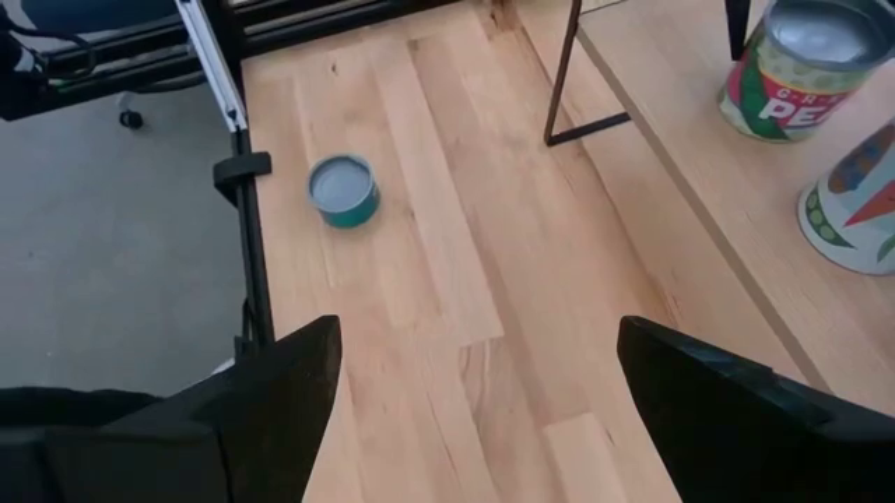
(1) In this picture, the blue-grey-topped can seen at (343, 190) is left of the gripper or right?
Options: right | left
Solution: left
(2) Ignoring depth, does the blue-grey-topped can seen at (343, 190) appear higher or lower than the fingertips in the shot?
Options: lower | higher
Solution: higher
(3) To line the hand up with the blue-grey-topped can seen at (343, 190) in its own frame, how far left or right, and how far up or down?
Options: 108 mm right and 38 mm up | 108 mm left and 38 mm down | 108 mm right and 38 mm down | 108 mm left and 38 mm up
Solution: 108 mm left and 38 mm down
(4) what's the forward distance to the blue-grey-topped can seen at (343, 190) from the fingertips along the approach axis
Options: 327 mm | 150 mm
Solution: 327 mm
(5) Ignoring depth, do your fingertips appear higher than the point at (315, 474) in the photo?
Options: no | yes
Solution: yes
